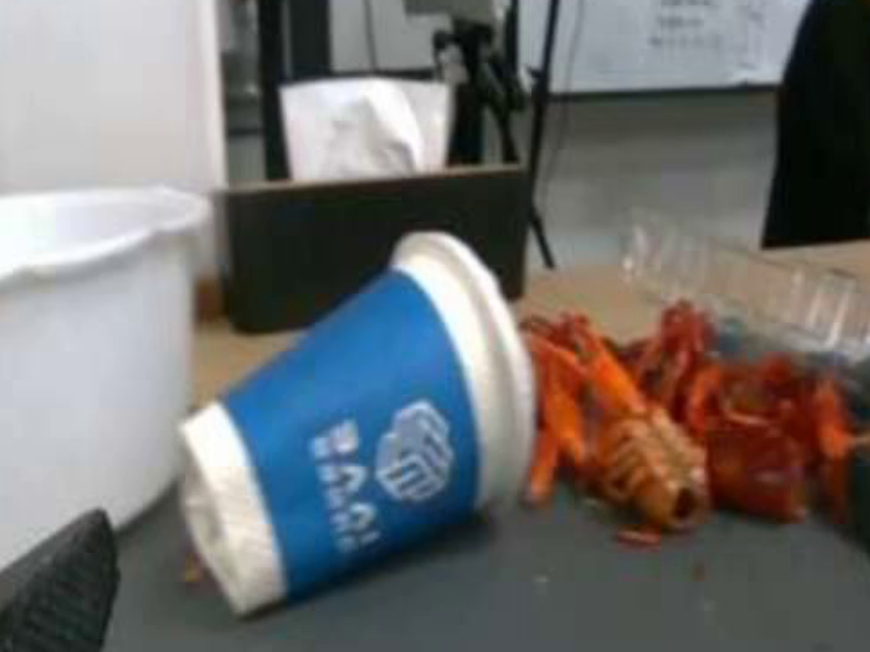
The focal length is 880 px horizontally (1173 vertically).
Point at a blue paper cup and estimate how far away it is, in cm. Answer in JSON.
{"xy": [386, 429], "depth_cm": 31.4}
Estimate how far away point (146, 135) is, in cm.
67.4
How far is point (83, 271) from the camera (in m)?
0.32
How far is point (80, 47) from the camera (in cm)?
65.3
